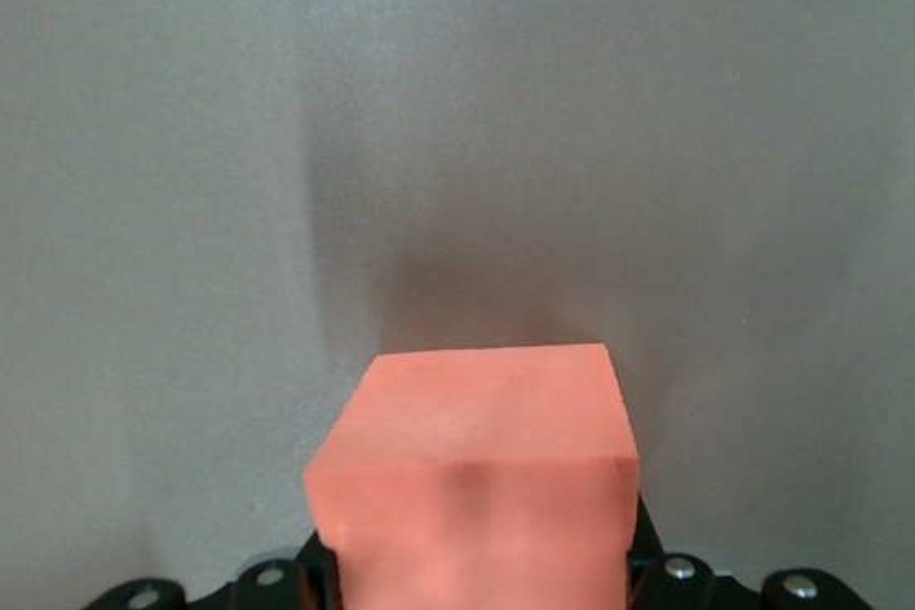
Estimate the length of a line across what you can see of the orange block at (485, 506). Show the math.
Actual size ≈ 5.8 cm
Edges: (310, 506), (635, 506)
Size in pixels = 635 - 310 = 325 px
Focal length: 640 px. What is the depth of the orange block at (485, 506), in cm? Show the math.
Distance = focal length · actual size / size in pixels = 640 · 5.8 / 325 = 11.4 cm
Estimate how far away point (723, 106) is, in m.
0.158
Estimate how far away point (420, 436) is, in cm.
12.2
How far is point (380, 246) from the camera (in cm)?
16.4
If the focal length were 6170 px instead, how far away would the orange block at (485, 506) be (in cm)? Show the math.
Distance = focal length · actual size / size in pixels = 6170 · 5.8 / 325 = 110.1 cm
